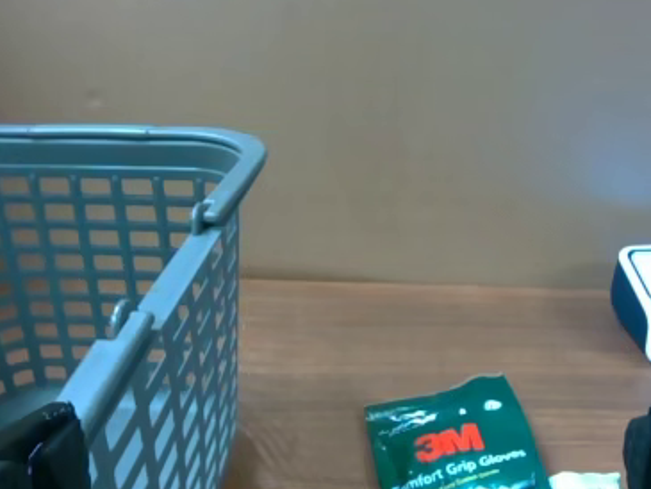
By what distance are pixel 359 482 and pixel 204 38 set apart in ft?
1.665

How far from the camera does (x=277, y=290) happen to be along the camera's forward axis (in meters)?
0.783

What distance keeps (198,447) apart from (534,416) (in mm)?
337

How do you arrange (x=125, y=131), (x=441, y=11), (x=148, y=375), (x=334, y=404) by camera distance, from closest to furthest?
(x=148, y=375)
(x=125, y=131)
(x=334, y=404)
(x=441, y=11)

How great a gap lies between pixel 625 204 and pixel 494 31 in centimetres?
27.3

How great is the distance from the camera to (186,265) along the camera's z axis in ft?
0.946

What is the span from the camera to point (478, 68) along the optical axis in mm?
649

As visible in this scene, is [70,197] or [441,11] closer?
[70,197]

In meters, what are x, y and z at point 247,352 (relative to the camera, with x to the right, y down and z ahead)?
(-0.087, 0.121, 0.663)

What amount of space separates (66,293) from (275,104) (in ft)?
1.049

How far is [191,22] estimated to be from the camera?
0.671 m

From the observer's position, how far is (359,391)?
1.956 ft

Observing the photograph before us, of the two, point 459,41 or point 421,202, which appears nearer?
point 459,41

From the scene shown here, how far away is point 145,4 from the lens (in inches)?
26.35

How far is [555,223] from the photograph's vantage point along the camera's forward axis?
722 mm

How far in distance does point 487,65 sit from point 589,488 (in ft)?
1.460

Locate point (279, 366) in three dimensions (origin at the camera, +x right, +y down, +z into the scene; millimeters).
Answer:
(-49, 132, 638)

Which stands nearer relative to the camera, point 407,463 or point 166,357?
point 166,357

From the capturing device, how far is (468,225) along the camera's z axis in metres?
0.739

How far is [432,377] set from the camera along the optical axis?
2.002ft

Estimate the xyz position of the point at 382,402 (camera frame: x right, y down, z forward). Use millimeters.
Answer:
(58, 158, 581)

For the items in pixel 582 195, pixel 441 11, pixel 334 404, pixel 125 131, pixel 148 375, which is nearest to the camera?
pixel 148 375

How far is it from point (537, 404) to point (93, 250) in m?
0.441
